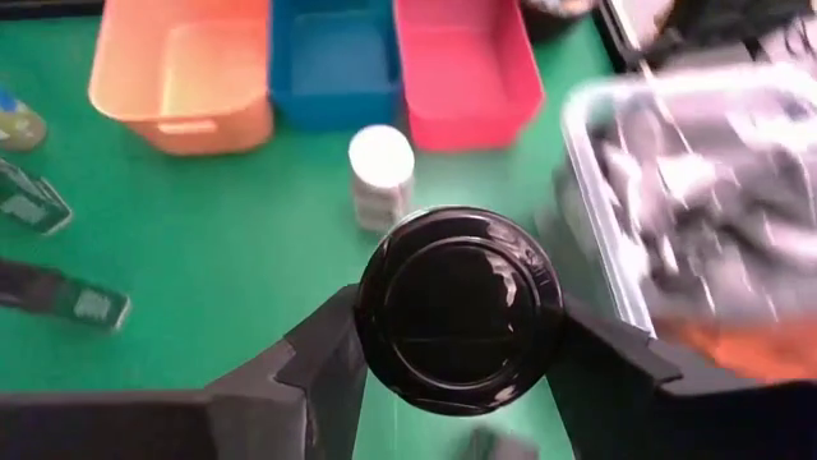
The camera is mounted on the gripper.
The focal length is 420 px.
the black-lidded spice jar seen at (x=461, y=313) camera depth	9 cm
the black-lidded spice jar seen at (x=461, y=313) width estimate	4 cm
